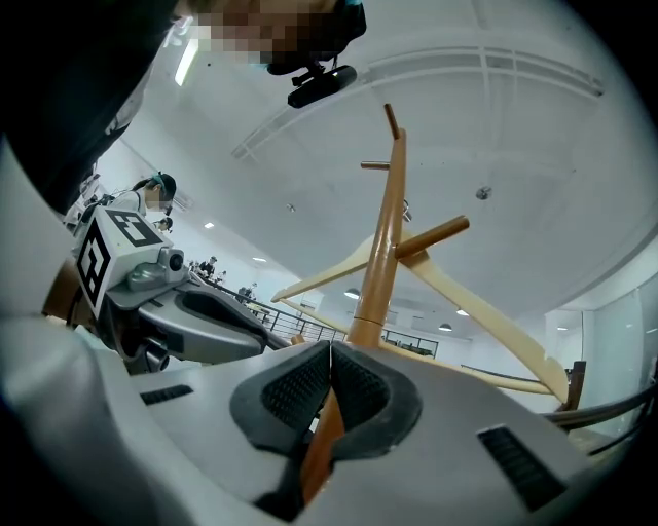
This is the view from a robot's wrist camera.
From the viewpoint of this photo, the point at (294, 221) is 421 cm away.
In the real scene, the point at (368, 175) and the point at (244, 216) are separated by 358 cm, point to point.
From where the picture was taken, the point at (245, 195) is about 355 cm away.
